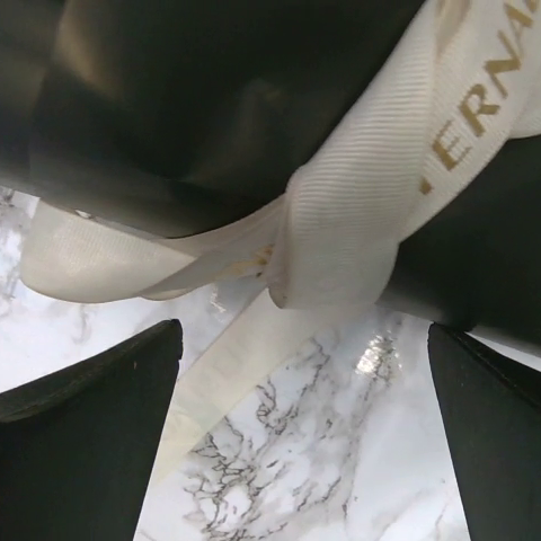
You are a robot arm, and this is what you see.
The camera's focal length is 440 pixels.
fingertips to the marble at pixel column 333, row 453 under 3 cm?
No
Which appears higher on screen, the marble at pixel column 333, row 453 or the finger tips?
The finger tips
